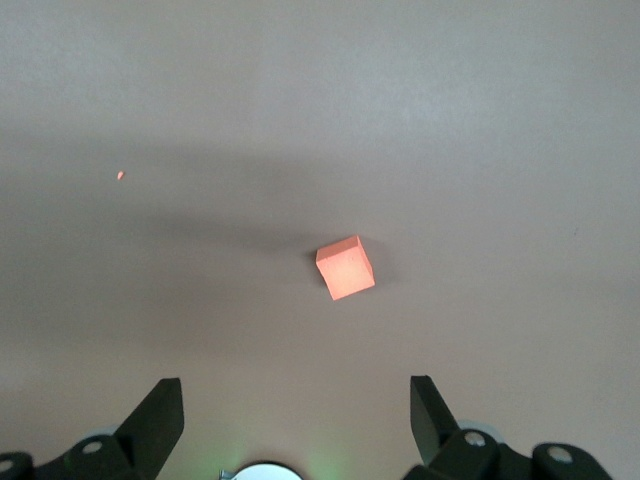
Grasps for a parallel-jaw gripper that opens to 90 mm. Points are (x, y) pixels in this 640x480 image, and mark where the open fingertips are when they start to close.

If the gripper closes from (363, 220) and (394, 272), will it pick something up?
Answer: No

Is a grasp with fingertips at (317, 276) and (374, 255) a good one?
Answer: Yes

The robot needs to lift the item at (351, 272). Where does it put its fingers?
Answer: [[319, 275], [372, 255]]

